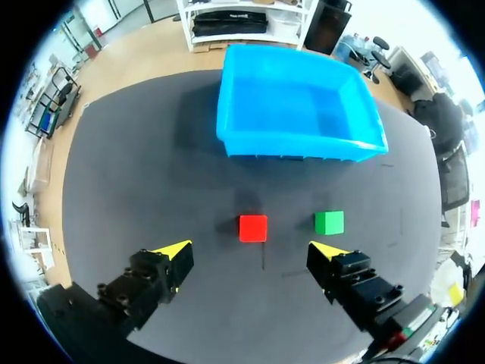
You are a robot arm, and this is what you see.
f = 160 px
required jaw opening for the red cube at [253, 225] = 30 mm
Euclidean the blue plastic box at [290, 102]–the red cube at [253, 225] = 199 mm
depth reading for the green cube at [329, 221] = 177 mm
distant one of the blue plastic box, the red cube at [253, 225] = The blue plastic box
